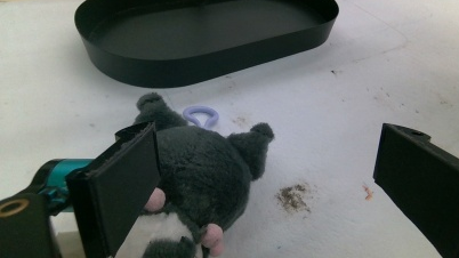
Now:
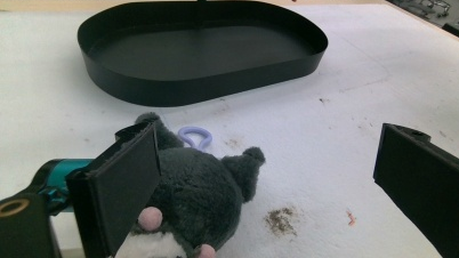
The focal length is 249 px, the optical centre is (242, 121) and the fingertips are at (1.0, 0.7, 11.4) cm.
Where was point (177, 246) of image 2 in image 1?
[182, 226]
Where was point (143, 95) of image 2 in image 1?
[146, 77]
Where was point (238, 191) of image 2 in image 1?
[245, 168]
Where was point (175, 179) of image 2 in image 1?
[177, 158]
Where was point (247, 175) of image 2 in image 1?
[255, 152]
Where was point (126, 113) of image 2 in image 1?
[130, 96]
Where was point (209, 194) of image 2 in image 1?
[214, 172]
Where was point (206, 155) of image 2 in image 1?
[210, 133]
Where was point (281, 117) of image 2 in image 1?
[290, 91]
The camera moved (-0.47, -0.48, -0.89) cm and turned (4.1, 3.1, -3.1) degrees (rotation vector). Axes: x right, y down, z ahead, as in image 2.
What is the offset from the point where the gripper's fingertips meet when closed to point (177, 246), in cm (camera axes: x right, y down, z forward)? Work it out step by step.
In image 1: (182, 226)
Lens distortion: small
With the camera's turn undone = (182, 226) rotated by (-4.1, -3.1, 3.1) degrees = (159, 246)
Parallax in x = 159 - 177 = -18 px
Pixels from centre = 159 - 242 = -83 px
Depth = (focal length × move right - pixels from centre × move ahead) / parallax = (249 × (-0.47) - (-83) × (-0.89)) / (-18) = (-117.03 - 73.87) / (-18) = -190.9 / (-18) = 10.6 cm
Right of the camera = (x - centre x) × depth / focal length = (177 - 242) × 10.6 / 249 = -2.8 cm
Down from the camera = (y - centre y) × depth / focal length = (246 - 121) × 10.6 / 249 = 5.3 cm
From the fingertips = (right, down, depth) - fingertips = (-2.8, 5.3, 10.6) - (1.0, 0.7, 11.4) = (-3.8, 4.6, -0.8) cm
If I closed now, would that point be between the fingertips? no
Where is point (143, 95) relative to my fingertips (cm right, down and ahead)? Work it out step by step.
In image 1: (146, 77)
Lens distortion: small, but the shift is too small to rely on once the turn is undone
Depth by eye ≈ 21.5 cm
Right of the camera = (x - centre x) × depth / focal length = (143 - 242) × 21.5 / 249 = -8.5 cm
Down from the camera = (y - centre y) × depth / focal length = (95 - 121) × 21.5 / 249 = -2.2 cm
From the fingertips = (right, down, depth) - fingertips = (-8.5, -2.2, 21.5) - (1.0, 0.7, 11.4) = (-9.5, -2.9, 10.1) cm
If I closed now, would that point be between the fingertips? no
